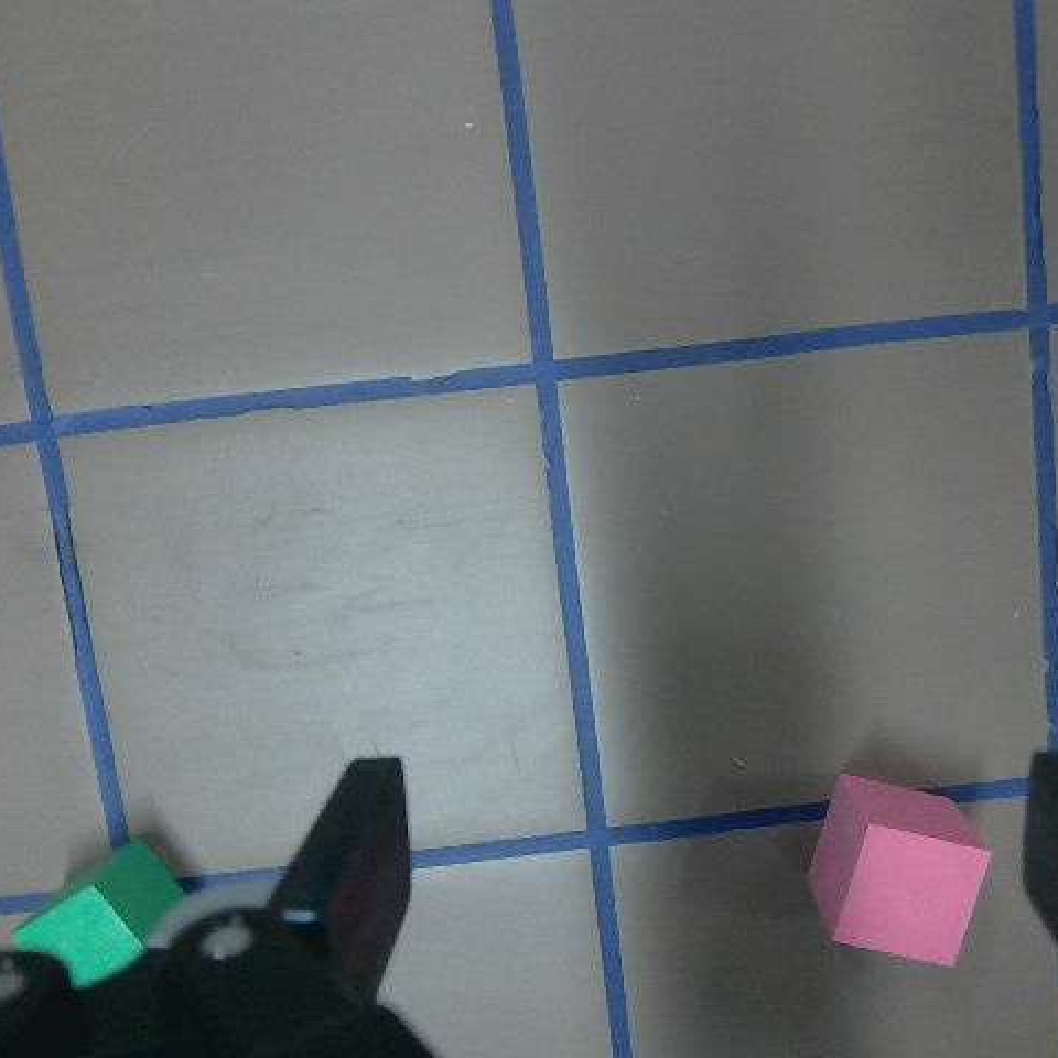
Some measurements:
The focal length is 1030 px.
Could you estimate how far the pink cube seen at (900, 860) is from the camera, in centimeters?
47.3
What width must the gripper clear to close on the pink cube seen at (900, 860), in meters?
0.078
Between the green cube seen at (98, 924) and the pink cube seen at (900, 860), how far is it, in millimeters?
370
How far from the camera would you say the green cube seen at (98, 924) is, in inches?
18.6
